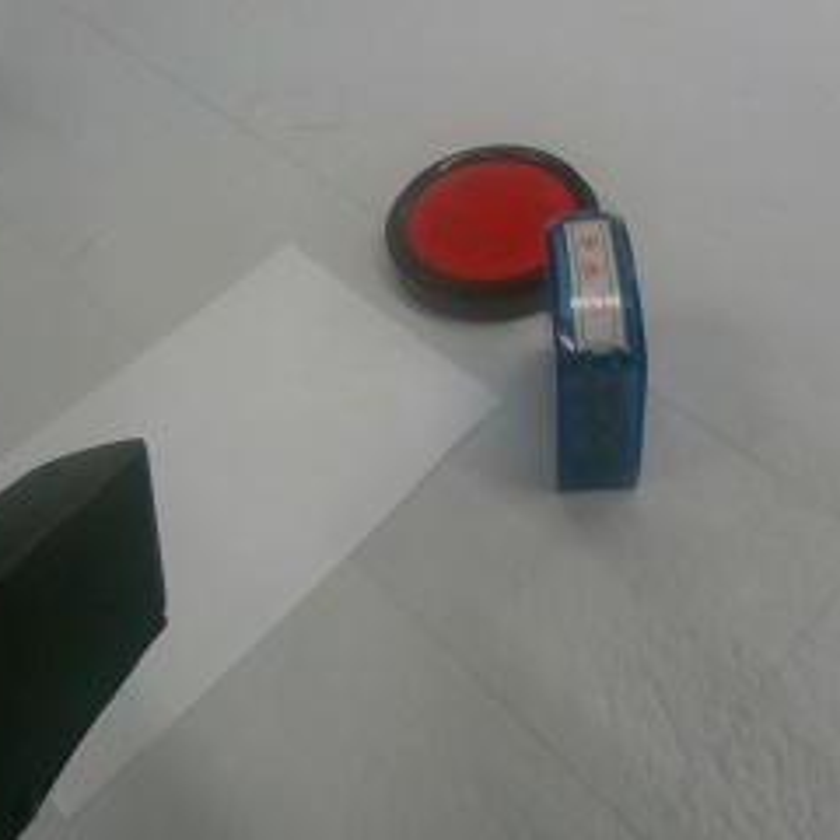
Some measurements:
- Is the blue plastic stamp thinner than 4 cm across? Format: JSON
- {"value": true}
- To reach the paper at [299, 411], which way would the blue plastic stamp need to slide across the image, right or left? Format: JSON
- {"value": "left"}
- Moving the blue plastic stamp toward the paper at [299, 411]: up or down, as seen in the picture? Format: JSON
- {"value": "down"}
